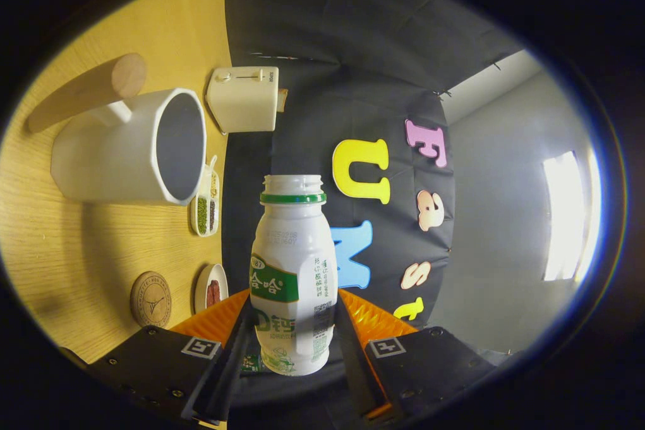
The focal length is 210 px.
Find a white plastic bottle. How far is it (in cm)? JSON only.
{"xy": [293, 261], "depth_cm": 10.1}
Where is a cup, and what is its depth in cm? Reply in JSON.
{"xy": [150, 166], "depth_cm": 7.8}
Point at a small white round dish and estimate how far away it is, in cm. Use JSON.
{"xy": [211, 274], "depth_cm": 41.0}
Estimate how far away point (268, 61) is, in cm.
91.0
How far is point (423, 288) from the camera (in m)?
1.014
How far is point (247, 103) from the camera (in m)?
0.432
